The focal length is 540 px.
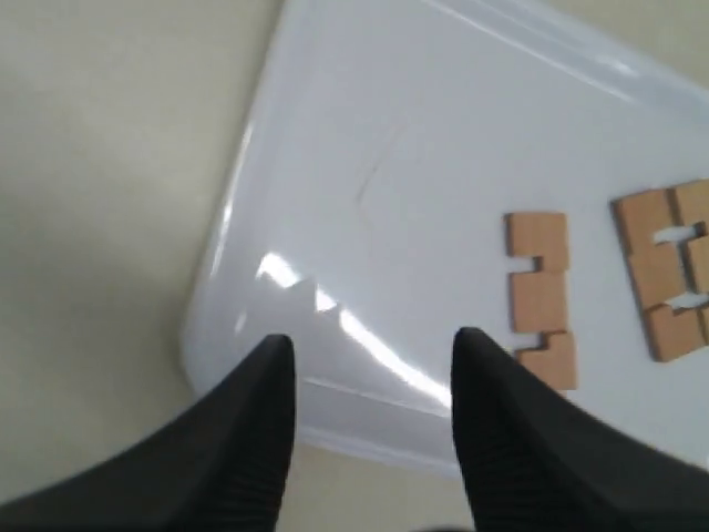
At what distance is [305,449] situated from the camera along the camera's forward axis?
20.2 centimetres

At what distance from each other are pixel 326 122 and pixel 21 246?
0.110 m

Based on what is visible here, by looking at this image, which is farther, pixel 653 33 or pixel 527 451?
pixel 653 33

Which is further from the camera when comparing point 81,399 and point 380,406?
point 380,406

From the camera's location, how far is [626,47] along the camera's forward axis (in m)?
0.246

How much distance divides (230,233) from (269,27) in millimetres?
77

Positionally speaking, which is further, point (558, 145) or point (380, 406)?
point (558, 145)

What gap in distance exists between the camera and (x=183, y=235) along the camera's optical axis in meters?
0.190

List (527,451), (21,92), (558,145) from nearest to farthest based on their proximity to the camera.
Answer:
(527,451), (21,92), (558,145)

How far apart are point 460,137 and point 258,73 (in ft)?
0.275

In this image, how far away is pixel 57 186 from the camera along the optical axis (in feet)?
0.586

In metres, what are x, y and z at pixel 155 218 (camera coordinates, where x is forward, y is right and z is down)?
(0.188, -0.068, -0.009)

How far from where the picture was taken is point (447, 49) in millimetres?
223

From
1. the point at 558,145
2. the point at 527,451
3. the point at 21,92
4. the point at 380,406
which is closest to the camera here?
the point at 527,451

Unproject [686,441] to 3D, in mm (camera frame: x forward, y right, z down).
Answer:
(253, 153, 91)

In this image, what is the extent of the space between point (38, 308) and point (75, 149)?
0.174 ft

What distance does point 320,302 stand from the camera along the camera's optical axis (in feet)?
0.666

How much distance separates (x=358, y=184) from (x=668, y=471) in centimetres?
15.8

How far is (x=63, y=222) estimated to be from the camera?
0.587 ft

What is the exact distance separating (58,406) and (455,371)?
0.136 meters

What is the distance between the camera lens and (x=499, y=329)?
22.5 cm

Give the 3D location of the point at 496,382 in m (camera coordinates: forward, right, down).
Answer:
(0.090, 0.024, 0.023)

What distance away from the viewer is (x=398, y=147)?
8.45 inches
